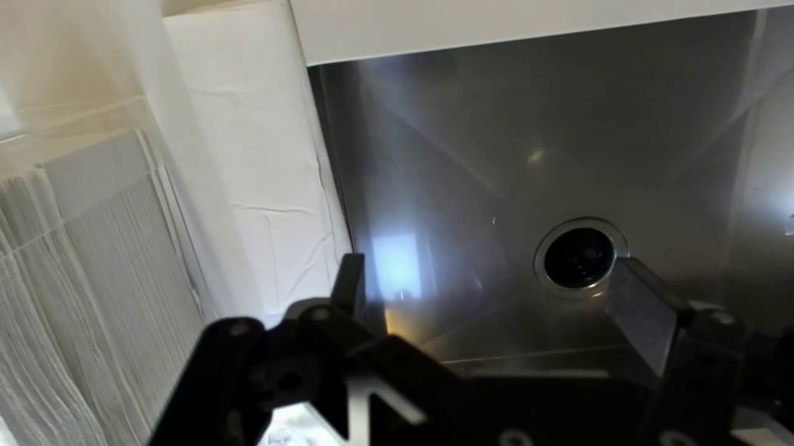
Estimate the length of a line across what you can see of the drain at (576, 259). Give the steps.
Actual size ≈ 11.1 cm
Opposite edges: (554, 293), (603, 220)
Size in pixels = √((603 - 554)² + (293 - 220)²) = 88 px
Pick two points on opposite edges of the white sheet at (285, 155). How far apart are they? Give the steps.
Actual size ≈ 7.9 cm
Opposite edges: (217, 170), (324, 147)
Size in pixels = √((324 - 217)² + (170 - 147)²) = 109 px
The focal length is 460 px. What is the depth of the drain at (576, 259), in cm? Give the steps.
Depth = focal length · actual size / size in pixels = 460 · 11.1 / 88 = 58.0 cm
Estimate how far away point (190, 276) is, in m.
0.371
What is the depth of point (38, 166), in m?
0.244
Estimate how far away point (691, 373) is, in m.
0.088
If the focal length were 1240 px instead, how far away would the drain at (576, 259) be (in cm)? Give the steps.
Depth = focal length · actual size / size in pixels = 1240 · 11.1 / 88 = 156.4 cm
